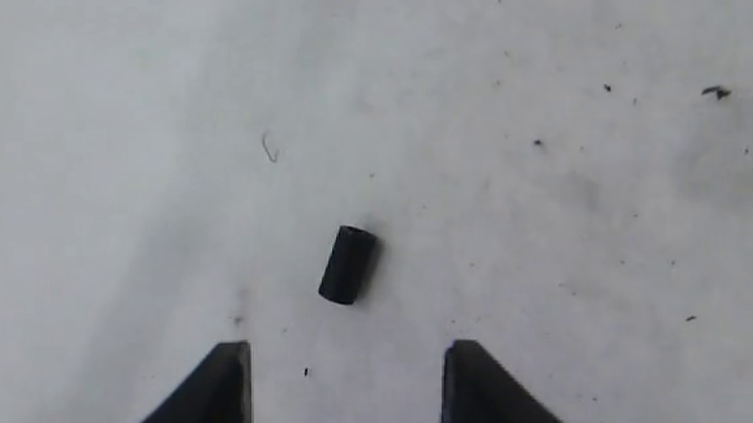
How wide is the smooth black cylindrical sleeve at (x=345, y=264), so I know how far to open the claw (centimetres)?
1.8 centimetres
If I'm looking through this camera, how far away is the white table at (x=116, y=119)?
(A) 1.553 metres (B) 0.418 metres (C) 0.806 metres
B
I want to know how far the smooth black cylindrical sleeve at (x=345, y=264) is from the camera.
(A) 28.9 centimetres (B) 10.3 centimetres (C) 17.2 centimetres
A
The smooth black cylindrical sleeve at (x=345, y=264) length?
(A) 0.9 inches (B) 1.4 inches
B
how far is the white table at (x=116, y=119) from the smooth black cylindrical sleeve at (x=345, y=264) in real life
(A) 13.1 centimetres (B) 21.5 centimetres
B
